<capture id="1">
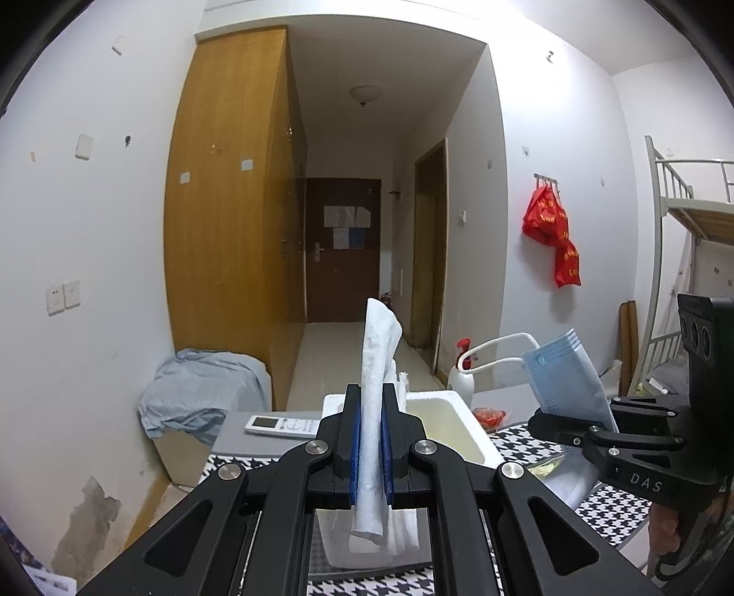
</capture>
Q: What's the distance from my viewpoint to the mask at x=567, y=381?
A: 0.5 ft
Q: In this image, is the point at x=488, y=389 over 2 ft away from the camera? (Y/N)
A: Y
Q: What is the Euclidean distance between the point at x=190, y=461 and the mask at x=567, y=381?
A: 4.5 ft
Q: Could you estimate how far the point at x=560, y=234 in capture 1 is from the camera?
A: 4.2 ft
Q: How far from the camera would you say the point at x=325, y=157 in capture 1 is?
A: 11.4 ft
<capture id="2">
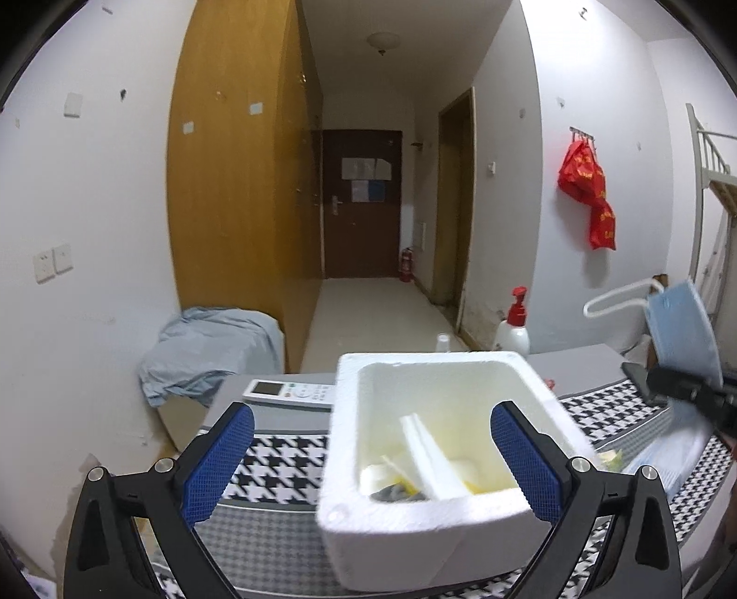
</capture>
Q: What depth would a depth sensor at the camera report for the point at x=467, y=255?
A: 7.1 ft
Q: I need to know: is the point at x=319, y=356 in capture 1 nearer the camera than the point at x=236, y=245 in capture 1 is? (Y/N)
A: N
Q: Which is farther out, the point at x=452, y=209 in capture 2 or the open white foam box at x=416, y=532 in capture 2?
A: the point at x=452, y=209 in capture 2
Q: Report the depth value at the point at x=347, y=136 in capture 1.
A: 10.5 ft
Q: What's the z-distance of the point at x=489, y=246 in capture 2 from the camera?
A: 5.8 ft
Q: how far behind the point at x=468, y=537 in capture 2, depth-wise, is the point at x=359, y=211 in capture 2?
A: 11.8 ft
